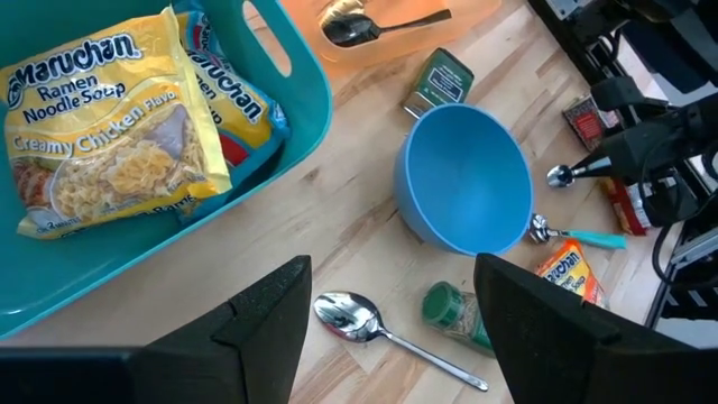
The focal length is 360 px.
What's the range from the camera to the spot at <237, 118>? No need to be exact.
0.27 meters
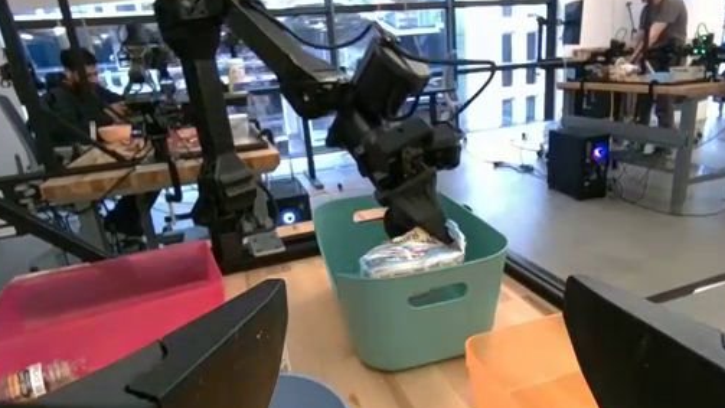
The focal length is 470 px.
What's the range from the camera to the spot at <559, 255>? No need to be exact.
2.68 meters
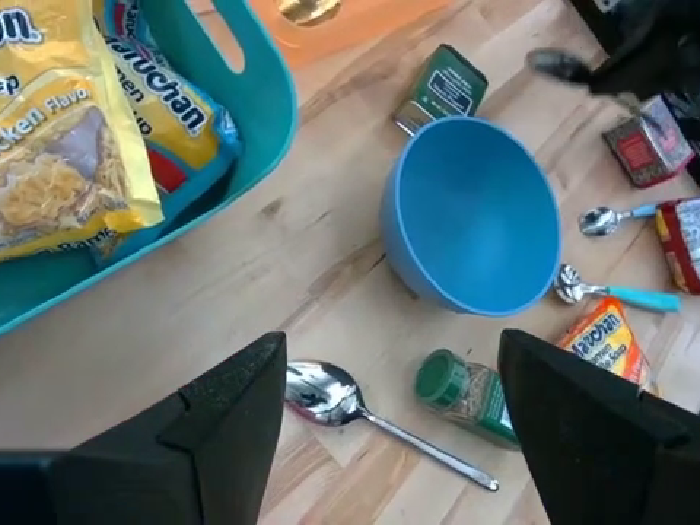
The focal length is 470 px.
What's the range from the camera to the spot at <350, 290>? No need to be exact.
0.36 meters
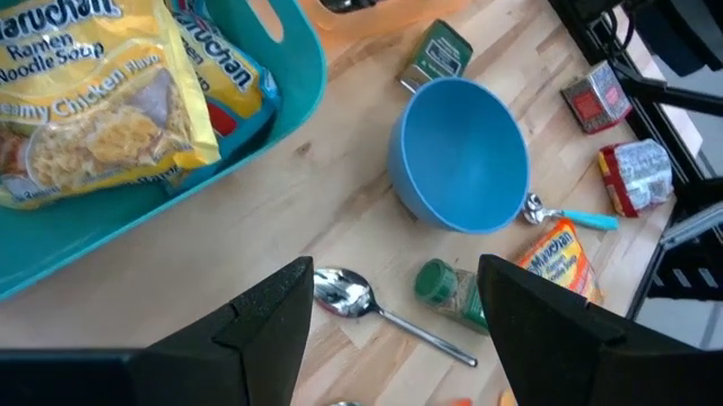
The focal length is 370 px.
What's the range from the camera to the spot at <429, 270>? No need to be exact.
0.35 meters
